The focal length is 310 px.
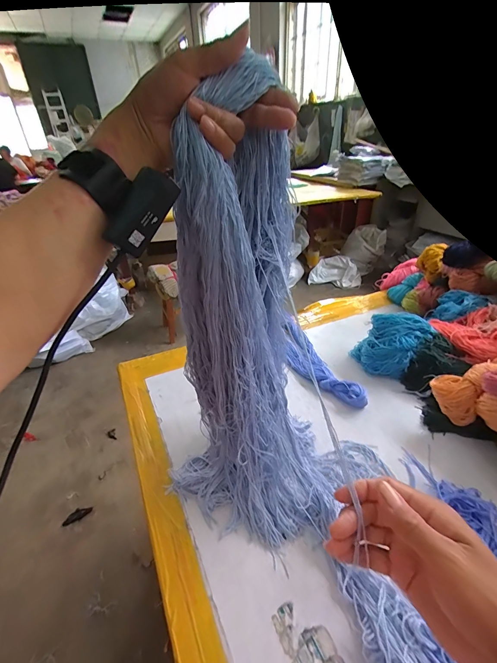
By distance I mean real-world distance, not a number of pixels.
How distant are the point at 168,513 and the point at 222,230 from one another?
380 millimetres

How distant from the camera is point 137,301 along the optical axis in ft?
7.570

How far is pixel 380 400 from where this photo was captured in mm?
604

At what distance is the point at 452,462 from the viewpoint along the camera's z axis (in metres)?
0.483

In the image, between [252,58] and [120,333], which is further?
[120,333]

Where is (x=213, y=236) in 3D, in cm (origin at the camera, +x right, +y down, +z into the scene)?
(-3.5, -9.4, 31.3)

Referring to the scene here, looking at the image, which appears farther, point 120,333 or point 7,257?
point 120,333

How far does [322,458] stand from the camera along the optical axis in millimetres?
497

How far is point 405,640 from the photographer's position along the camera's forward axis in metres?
0.303

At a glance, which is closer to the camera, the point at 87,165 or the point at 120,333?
the point at 87,165

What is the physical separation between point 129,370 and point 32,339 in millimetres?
483

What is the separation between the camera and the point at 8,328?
0.739ft

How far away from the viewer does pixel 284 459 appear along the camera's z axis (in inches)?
16.61

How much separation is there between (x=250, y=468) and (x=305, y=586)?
14.0 centimetres

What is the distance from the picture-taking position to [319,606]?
0.343m

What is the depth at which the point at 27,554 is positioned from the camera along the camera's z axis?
1019 millimetres

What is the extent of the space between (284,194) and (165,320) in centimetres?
181.9

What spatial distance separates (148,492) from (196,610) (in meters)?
0.165

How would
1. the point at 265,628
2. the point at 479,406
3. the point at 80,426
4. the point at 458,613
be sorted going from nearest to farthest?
the point at 458,613
the point at 265,628
the point at 479,406
the point at 80,426

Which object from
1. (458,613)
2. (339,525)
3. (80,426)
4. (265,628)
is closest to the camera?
(458,613)

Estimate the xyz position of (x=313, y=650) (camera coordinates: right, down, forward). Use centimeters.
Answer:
(6.5, 31.8, 31.5)

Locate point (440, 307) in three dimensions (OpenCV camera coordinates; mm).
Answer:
(452, -56, 739)

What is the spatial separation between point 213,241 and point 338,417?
0.398 metres
